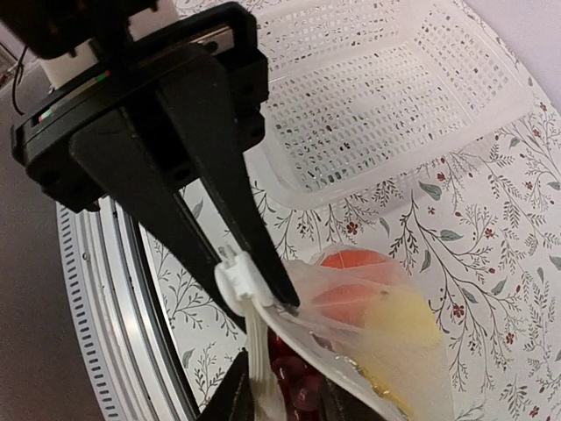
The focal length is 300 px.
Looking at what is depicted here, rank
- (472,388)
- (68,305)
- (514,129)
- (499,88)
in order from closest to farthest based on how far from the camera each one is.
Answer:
1. (472,388)
2. (499,88)
3. (68,305)
4. (514,129)

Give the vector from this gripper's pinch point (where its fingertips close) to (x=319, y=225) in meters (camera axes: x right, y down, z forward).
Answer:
(0.041, -0.033, 0.246)

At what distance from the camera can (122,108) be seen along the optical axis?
79 millimetres

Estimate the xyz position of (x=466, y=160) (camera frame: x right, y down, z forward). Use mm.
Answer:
(249, -64, 346)

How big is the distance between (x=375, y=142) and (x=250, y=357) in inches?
13.23

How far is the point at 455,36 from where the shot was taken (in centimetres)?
32.3

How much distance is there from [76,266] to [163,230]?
379 millimetres

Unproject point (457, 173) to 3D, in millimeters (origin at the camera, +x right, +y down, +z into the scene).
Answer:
(228, -46, 342)

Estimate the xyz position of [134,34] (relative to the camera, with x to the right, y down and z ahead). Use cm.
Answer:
(-5.5, -6.5, 9.0)

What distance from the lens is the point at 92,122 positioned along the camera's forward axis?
0.248 feet

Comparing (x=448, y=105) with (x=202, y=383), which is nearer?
(x=202, y=383)

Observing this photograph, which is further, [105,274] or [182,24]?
[105,274]

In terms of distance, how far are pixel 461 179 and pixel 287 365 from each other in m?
0.36

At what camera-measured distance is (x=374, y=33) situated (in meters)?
0.39

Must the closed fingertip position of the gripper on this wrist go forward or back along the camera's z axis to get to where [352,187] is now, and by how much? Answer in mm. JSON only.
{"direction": "forward", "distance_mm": 147}

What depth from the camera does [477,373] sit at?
10.42 inches

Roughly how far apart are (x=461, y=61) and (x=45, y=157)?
0.46m

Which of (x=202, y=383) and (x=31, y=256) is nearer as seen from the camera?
(x=202, y=383)

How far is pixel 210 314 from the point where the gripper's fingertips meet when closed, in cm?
24.8

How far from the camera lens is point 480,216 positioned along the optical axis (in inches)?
12.67

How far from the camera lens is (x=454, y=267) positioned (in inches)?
12.11

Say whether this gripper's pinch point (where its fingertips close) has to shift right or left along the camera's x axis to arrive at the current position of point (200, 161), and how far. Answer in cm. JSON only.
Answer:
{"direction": "left", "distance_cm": 2.5}

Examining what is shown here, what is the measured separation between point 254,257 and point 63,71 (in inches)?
3.89

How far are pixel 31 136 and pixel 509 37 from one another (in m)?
0.70

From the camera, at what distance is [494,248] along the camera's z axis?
30.8cm

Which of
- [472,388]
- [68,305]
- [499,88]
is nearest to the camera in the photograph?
[472,388]

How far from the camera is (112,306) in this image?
32.8cm
